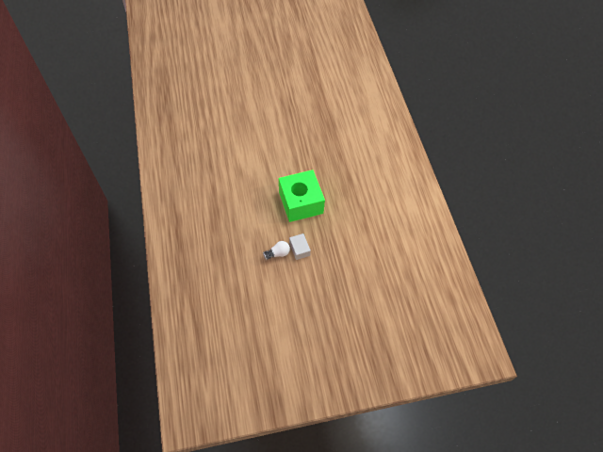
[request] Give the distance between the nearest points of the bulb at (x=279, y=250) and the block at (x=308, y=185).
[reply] 2 in
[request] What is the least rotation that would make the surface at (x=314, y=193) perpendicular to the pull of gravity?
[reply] 0°
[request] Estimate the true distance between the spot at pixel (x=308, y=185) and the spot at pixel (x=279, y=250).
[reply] 5 in
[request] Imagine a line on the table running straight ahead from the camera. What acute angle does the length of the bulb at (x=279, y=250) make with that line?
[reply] 61°
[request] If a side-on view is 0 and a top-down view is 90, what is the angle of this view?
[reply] 60°
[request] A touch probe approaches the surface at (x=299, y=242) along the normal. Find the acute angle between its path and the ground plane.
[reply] 90°
